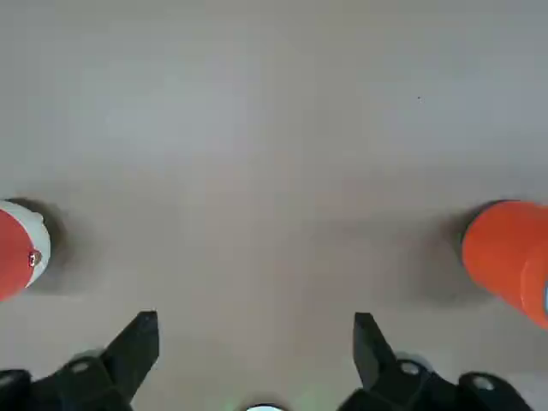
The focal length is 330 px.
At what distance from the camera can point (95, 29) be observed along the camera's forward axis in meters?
0.574

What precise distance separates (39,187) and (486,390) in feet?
2.453

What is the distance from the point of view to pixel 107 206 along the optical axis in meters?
0.634

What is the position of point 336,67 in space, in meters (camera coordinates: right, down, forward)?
(0.106, -0.250, 0.577)

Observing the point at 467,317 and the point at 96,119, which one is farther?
the point at 467,317

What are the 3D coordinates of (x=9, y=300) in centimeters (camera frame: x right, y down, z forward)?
(-54.5, 18.6, 67.6)

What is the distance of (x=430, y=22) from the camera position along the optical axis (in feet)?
1.838

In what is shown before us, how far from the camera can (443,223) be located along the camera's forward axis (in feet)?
2.058

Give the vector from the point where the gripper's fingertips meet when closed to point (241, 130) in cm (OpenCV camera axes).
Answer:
(-5.4, -19.5, 44.6)

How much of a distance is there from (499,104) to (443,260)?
0.300 metres

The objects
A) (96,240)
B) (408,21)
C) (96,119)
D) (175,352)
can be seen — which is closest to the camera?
(408,21)

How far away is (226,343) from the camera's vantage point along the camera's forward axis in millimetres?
684

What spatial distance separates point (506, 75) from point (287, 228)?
470mm

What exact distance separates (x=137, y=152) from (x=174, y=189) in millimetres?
95

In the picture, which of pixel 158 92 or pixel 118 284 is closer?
pixel 158 92

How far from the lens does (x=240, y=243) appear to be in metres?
0.642

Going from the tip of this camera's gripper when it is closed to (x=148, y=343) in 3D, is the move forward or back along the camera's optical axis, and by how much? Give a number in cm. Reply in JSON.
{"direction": "back", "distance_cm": 1.9}

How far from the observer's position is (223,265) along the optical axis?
25.65 inches

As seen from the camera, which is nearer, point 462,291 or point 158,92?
point 158,92

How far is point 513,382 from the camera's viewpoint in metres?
0.689

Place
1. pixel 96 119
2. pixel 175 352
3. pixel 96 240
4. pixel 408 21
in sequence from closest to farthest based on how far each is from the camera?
pixel 408 21, pixel 96 119, pixel 96 240, pixel 175 352

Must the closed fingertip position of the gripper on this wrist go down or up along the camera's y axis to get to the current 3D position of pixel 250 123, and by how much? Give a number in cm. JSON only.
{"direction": "up", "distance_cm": 20.7}

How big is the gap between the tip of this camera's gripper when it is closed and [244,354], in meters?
0.589

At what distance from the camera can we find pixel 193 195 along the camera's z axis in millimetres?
626

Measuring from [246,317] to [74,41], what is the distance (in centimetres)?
59.8

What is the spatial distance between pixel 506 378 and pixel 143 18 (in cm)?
99.1

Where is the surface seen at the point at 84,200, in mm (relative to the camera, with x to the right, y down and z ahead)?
(-366, -18, 633)
